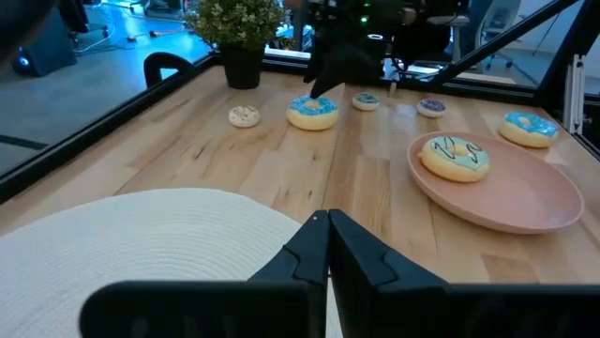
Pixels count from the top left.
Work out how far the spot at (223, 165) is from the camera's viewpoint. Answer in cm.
roughly 39.1 centimeters

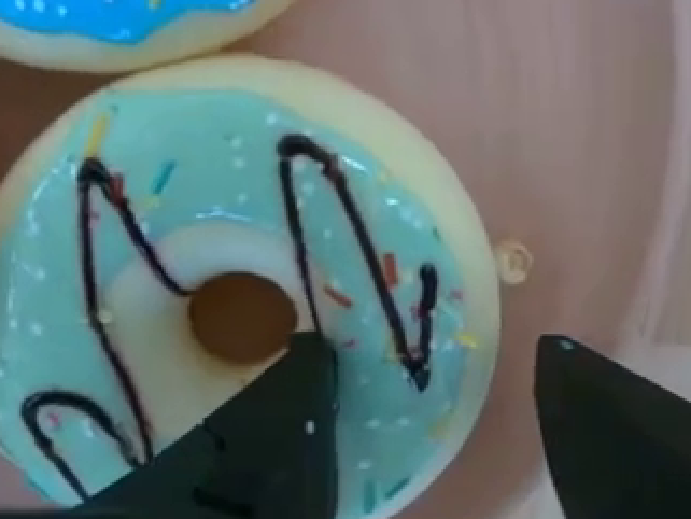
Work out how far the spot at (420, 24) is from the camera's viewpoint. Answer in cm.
roughly 12.2 centimeters

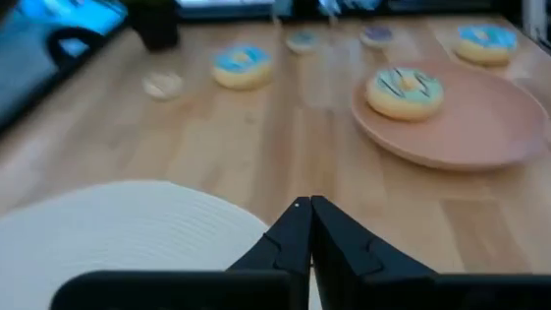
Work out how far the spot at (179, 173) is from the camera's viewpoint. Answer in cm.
roughly 32.3 centimeters

